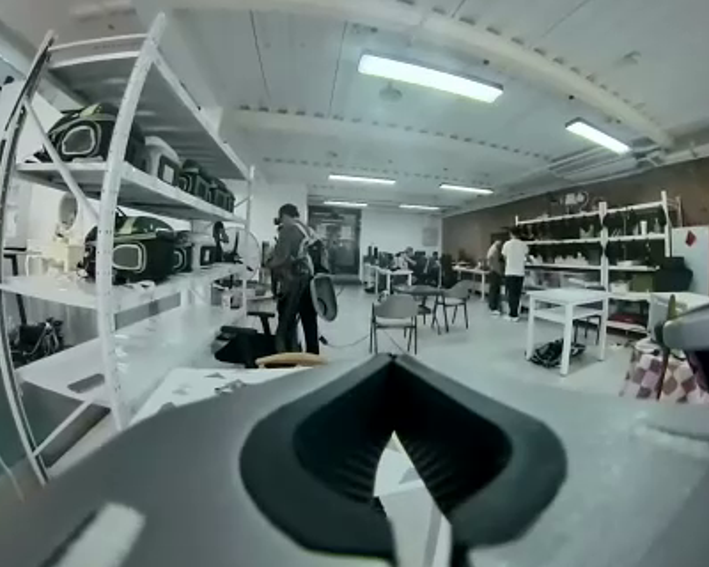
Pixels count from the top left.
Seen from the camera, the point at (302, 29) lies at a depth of 1454mm.
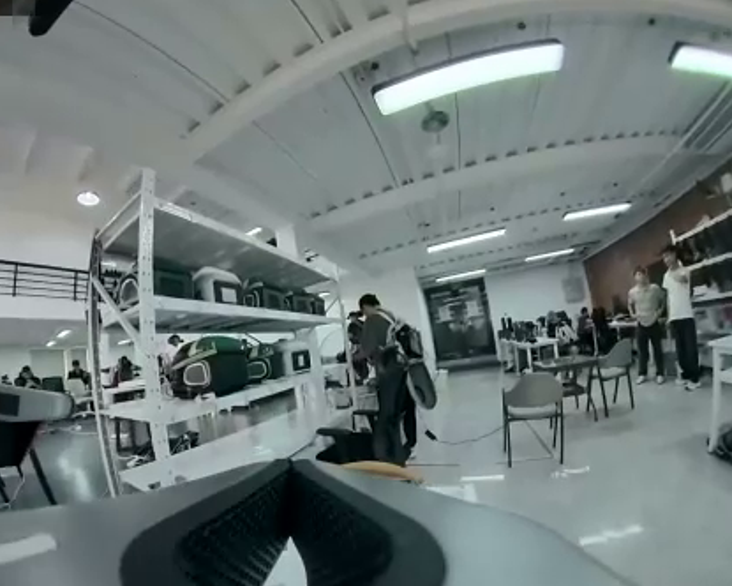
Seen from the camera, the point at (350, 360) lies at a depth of 2345mm.
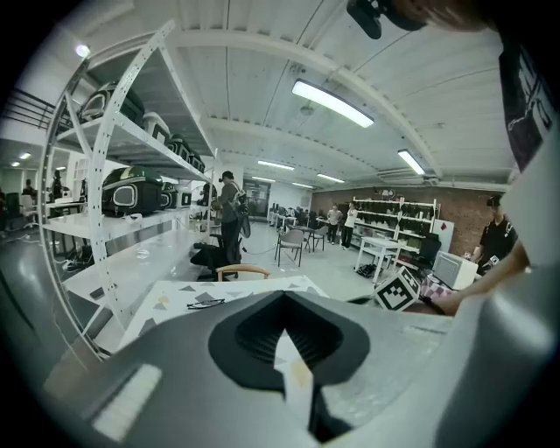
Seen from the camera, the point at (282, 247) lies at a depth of 2461mm.
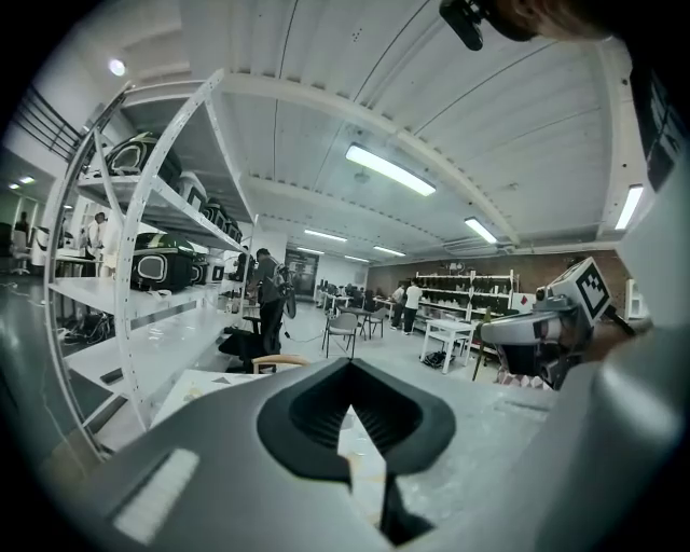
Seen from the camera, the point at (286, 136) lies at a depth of 1562mm.
